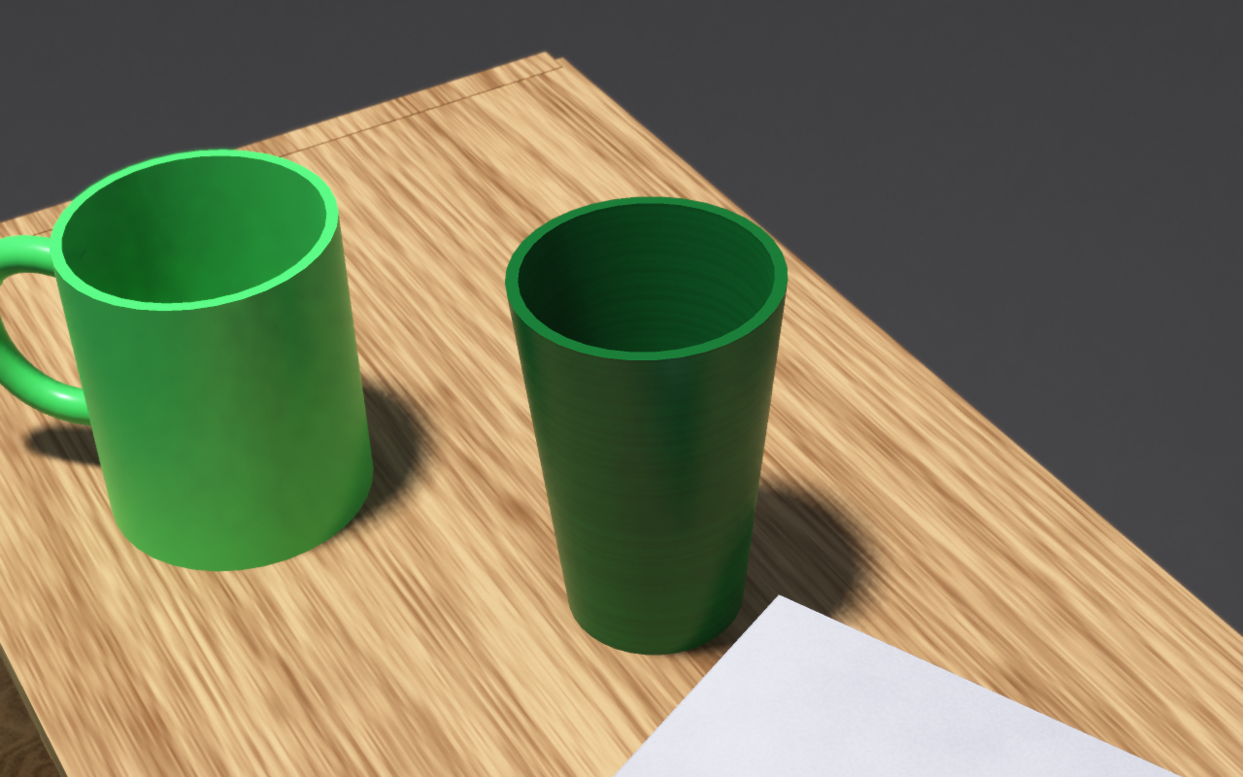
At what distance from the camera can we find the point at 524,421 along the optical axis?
605 mm

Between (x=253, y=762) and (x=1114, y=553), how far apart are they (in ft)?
0.745

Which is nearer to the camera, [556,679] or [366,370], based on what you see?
[556,679]

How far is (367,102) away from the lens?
3279 mm

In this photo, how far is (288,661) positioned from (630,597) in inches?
3.51

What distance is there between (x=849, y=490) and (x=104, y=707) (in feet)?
0.669

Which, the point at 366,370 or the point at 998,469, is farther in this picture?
the point at 366,370

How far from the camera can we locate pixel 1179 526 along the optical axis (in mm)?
2464

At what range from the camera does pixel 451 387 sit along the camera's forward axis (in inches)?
24.35

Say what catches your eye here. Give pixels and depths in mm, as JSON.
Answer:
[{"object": "cup", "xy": [650, 418], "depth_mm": 473}]

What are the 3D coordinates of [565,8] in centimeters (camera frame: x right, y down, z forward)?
(-9.2, -62.8, 349.8)

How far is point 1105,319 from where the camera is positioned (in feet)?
9.130

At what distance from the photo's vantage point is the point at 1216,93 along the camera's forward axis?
126.80 inches

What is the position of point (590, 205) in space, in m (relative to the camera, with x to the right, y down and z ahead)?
(-0.007, -0.044, 0.509)

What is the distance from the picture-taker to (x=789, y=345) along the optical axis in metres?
0.629

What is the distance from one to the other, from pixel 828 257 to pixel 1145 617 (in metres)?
2.393

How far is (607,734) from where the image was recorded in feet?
1.674
